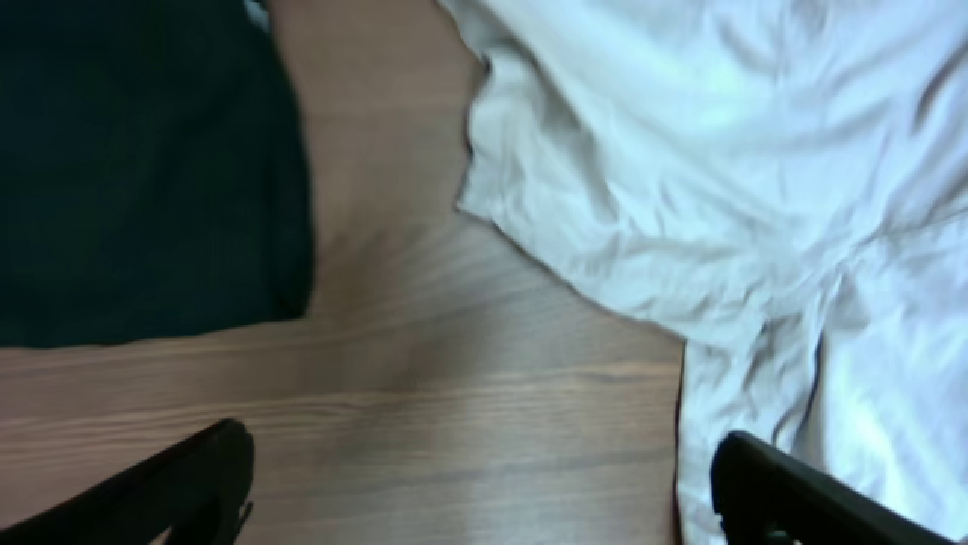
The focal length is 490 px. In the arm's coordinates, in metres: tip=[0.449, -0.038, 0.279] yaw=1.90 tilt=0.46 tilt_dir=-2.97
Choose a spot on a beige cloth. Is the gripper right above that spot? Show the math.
Beige cloth: at (720, 141)
Spot straight below the gripper: (454, 315)
Gap right in the image ~ 0.212 m
Gap up in the image ~ 0.141 m
Image right, in the arm's axes = (cos(yaw), sin(yaw)) = (cos(1.90), sin(1.90)) = (-0.323, 0.946)
Image up, in the arm's axes = (-sin(yaw), cos(yaw)) = (-0.946, -0.323)
Move = gap right * image right + gap up * image up = 0.212 * (-0.323, 0.946) + 0.141 * (-0.946, -0.323) = (-0.202, 0.155) m
New position = tip + move = (0.449, -0.038) + (-0.202, 0.155) = (0.247, 0.117) m
Distance to move = sqrt((-0.202)**2 + 0.155**2) = 0.255 m
Lined up (within 0.02 m)? 0.255 >= 0.02, so no
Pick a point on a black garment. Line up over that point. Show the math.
Black garment: at (156, 233)
Spot straight below the gripper: (454, 315)
Gap right in the image ~ -0.204 m
Gap up in the image ~ 0.057 m
Image right, in the arm's axes = (cos(yaw), sin(yaw)) = (cos(1.90), sin(1.90)) = (-0.323, 0.946)
Image up, in the arm's axes = (-sin(yaw), cos(yaw)) = (-0.946, -0.323)
Move = gap right * image right + gap up * image up = -0.204 * (-0.323, 0.946) + 0.057 * (-0.946, -0.323) = (0.012, -0.211) m
New position = tip + move = (0.449, -0.038) + (0.012, -0.211) = (0.461, -0.249) m
Distance to move = sqrt(0.012**2 + (-0.211)**2) = 0.211 m
Lined up already (within 0.02 m)? 0.211 >= 0.02, so no
